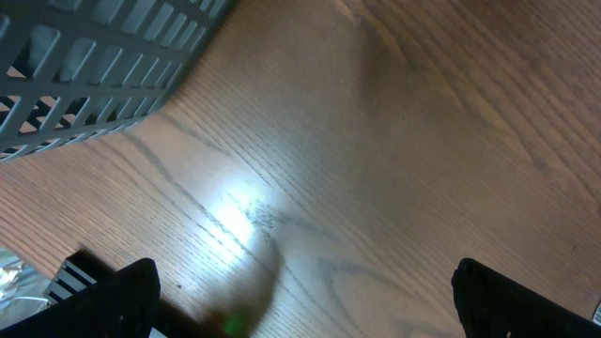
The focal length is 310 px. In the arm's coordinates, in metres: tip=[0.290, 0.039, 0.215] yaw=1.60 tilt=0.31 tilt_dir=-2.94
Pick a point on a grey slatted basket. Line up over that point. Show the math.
Grey slatted basket: at (99, 54)
Spot straight below the gripper: (313, 169)
Offset right in the image ≈ -0.117 m
Offset up in the image ≈ 0.083 m
Image right, in the arm's axes = (cos(yaw), sin(yaw)) = (cos(1.60), sin(1.60)) = (-0.029, 1.000)
Image up, in the arm's axes = (-sin(yaw), cos(yaw)) = (-1.000, -0.029)
Move = offset right × image right + offset up × image up = -0.117 × (-0.029, 1.000) + 0.083 × (-1.000, -0.029) = (-0.080, -0.119) m
New position = tip + move = (0.290, 0.039) + (-0.080, -0.119) = (0.210, -0.080) m
Distance to move = √((-0.080)² + (-0.119)²) = 0.143 m
Lined up to begin with (within 0.02 m)? 0.143 ≥ 0.02, so no
